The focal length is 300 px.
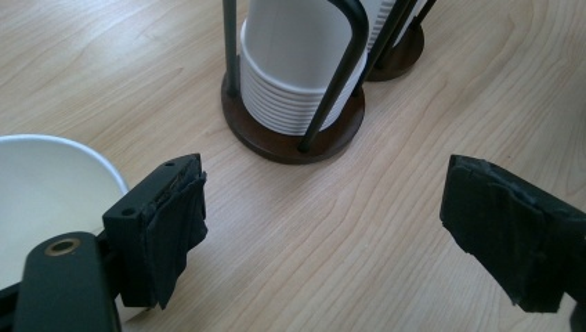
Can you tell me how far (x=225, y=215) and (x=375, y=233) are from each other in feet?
0.323

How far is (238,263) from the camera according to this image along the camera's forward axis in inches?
7.09

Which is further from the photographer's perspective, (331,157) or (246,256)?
(331,157)

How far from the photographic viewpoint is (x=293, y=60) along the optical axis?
14.9 cm

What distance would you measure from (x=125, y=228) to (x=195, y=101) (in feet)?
0.568

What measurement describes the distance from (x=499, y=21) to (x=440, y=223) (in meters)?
0.244

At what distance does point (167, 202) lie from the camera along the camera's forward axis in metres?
0.074

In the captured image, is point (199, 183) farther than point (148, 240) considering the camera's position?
Yes

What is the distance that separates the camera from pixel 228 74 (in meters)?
0.194

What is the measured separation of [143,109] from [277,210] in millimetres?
120

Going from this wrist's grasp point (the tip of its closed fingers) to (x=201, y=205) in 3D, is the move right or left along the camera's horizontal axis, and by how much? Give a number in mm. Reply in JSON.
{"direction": "left", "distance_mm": 38}

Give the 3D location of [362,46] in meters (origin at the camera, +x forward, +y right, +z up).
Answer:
(0.111, 0.026, 0.045)

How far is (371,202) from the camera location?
0.208 metres

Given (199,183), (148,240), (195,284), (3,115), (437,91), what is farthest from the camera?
(437,91)

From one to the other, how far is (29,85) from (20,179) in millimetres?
140

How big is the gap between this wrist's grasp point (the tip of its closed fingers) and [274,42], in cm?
7.4

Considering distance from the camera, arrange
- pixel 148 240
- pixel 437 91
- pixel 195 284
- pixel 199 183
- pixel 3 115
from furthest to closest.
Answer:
pixel 437 91 > pixel 3 115 > pixel 195 284 > pixel 199 183 > pixel 148 240

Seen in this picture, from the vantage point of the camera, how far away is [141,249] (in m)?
0.065

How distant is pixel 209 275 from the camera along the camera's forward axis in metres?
0.175

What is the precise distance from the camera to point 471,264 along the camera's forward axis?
20.0 centimetres

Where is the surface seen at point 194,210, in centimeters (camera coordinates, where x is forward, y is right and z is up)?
(8.8, -2.9, -1.3)

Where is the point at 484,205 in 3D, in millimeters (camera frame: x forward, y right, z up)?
(75, 48, -10)

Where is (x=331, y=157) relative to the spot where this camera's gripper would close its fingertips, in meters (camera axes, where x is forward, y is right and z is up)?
(0.106, 0.017, 0.009)

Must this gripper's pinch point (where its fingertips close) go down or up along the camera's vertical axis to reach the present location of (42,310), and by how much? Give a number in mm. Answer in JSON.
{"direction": "down", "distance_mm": 22}

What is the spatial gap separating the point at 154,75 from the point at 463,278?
26.1cm

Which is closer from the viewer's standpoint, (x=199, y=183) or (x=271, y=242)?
(x=199, y=183)

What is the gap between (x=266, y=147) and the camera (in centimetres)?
20.1
